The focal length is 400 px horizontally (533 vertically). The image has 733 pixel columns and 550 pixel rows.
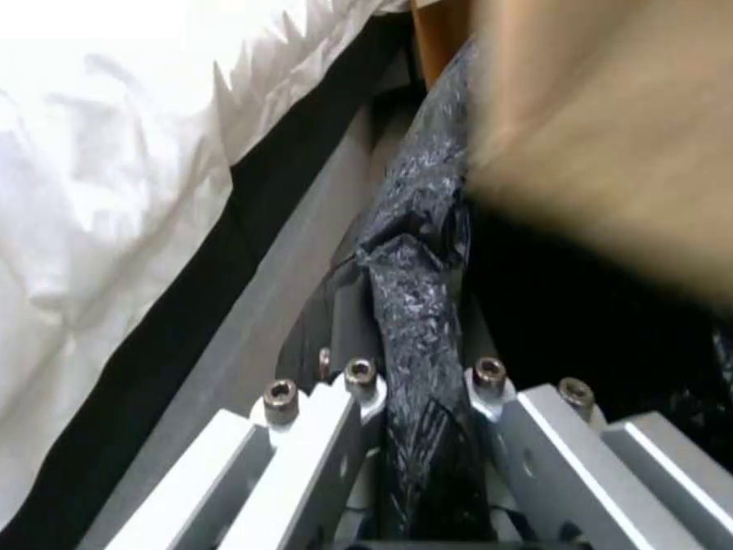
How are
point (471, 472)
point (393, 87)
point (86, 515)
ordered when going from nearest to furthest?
point (471, 472) < point (86, 515) < point (393, 87)

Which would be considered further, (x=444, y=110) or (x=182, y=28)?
(x=182, y=28)

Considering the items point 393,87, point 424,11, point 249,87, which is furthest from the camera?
point 393,87

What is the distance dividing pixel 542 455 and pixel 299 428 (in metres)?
0.047

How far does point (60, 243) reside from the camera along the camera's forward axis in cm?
30.9

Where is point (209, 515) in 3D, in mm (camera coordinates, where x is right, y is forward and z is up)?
(-27, 68, -32)

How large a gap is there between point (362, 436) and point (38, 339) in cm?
32.4

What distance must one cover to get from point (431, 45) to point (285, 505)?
1.119 meters

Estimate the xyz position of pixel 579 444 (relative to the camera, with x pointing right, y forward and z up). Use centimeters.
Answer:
(3.8, 7.0, -2.3)

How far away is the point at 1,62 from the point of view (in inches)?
11.17

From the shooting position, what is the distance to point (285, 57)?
0.575 m

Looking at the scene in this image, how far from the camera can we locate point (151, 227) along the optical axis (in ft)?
1.225

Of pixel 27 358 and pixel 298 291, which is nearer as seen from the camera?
pixel 27 358

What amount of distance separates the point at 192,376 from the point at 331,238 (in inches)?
13.43

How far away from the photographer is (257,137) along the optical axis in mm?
545

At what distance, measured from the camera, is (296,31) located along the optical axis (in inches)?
23.48

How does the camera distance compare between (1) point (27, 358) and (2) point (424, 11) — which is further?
(2) point (424, 11)

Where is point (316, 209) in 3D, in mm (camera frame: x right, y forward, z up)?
(-88, 697, 86)

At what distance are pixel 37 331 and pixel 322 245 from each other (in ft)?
1.496

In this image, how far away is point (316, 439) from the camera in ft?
0.250

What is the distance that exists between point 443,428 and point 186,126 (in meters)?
0.397

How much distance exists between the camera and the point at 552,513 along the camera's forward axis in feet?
0.241

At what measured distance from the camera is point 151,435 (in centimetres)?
41.7
